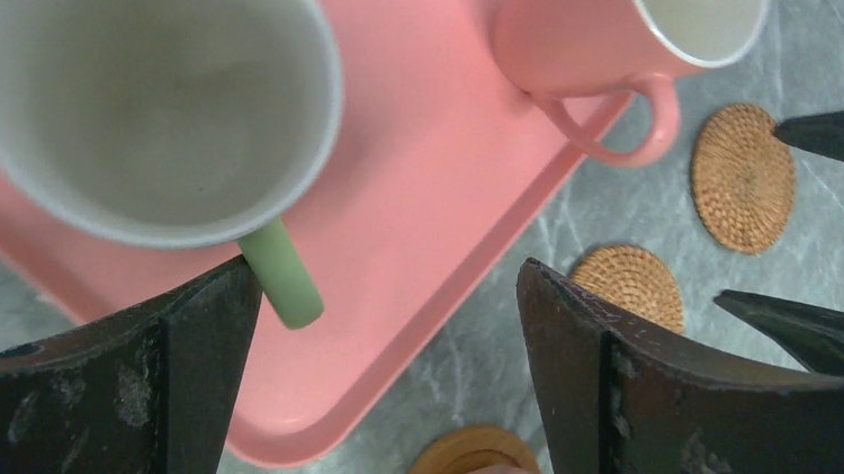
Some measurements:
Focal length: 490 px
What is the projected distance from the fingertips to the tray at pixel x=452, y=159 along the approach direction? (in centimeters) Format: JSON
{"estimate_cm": 10.0}

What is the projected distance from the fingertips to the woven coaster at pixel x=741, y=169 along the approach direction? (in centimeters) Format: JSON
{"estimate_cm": 15.7}

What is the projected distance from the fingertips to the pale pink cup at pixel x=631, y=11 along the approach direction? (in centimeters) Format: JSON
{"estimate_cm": 8.4}

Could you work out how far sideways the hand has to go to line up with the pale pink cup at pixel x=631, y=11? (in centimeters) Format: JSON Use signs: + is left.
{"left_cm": -8.6}

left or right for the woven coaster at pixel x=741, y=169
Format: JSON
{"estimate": "right"}

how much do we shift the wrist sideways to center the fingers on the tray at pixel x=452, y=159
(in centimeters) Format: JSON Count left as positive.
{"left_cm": -2.9}

